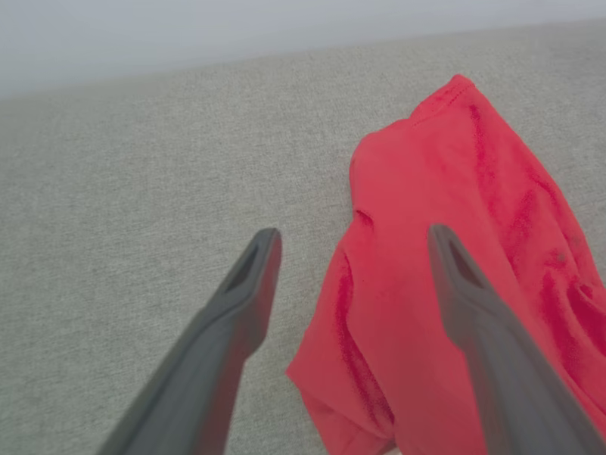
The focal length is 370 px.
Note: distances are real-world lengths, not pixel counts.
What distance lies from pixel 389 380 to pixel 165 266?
0.152 meters

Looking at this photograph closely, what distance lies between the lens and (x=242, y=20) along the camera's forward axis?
486mm

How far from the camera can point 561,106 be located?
11.15 inches

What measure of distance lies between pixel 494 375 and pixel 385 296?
0.117 metres

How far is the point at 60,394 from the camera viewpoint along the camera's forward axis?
21.1cm

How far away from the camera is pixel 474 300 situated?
0.237ft

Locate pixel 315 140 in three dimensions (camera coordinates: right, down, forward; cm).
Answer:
(0.9, -6.8, 28.6)

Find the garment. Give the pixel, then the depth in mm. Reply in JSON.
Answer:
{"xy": [495, 251], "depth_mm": 192}

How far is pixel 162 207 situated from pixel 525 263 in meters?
0.235

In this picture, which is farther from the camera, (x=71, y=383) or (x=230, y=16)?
(x=230, y=16)

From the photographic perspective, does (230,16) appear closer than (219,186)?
No

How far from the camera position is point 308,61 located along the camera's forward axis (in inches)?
14.23

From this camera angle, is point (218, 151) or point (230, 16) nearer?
point (218, 151)

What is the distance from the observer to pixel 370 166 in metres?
0.238

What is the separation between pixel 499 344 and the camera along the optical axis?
63mm

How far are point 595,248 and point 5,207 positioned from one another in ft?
1.317

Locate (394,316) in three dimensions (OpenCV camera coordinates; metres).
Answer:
(0.042, 0.041, 0.170)

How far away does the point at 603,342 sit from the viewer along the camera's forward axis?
0.159m
